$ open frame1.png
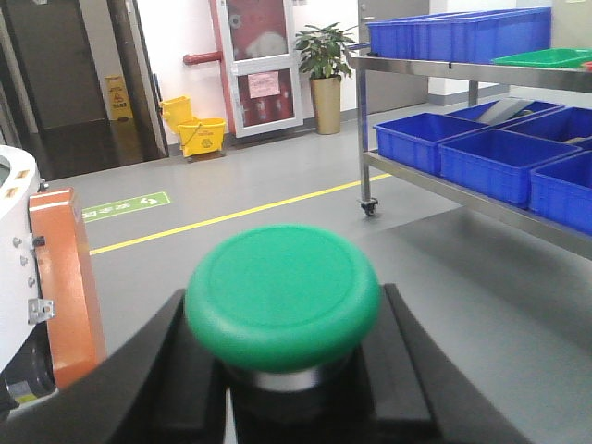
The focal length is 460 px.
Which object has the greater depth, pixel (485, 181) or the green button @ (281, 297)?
Pixel (485, 181)
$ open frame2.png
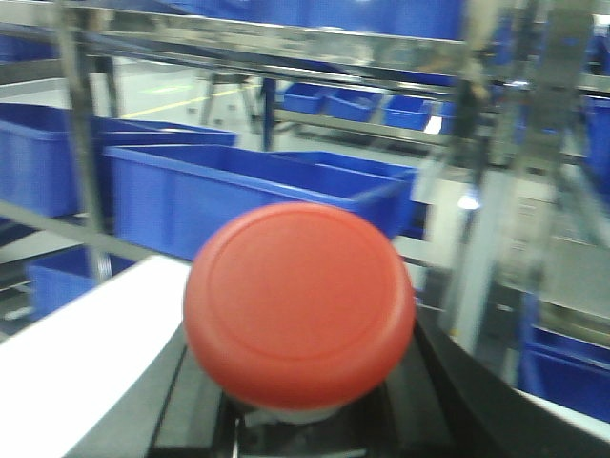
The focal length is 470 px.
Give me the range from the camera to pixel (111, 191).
Roughly 3.0ft
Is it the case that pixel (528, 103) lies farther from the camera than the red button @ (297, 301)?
Yes
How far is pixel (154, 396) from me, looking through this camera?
Roughly 0.3ft
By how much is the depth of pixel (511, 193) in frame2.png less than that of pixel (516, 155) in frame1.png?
4.5ft
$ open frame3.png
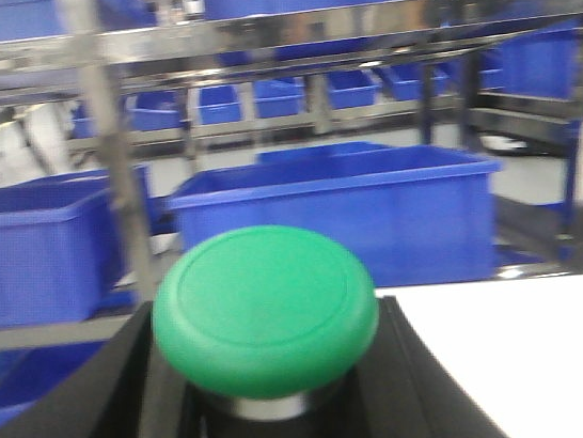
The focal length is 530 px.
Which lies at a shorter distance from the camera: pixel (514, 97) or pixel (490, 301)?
Pixel (490, 301)
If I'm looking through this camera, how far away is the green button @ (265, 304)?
Roughly 0.3ft
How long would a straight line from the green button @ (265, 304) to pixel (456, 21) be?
Roughly 2.2ft
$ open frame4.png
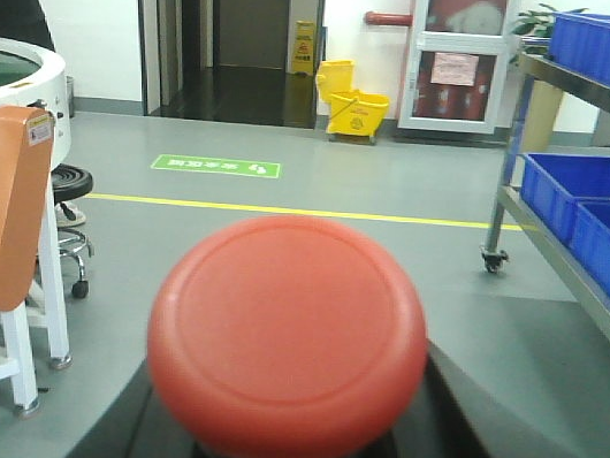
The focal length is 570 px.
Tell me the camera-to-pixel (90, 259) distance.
Roughly 7.6ft
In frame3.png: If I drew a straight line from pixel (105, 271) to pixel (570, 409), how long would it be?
Roughly 2.1ft
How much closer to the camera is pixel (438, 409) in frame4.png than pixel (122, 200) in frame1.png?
10.6ft
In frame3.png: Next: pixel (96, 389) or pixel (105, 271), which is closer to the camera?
Pixel (96, 389)
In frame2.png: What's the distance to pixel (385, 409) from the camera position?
Roughly 0.3ft
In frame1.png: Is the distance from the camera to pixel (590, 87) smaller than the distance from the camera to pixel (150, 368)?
No
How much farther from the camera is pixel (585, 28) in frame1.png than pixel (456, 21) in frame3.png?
3.1ft
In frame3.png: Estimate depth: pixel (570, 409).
Roughly 1.6ft
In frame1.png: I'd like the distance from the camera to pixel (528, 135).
Roughly 6.3ft
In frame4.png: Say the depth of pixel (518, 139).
Roughly 7.1ft
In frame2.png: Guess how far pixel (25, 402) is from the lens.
Roughly 1.5ft
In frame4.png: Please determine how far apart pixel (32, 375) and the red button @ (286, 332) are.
Roughly 5.2ft
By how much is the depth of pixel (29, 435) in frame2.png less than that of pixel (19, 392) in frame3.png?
2.3ft
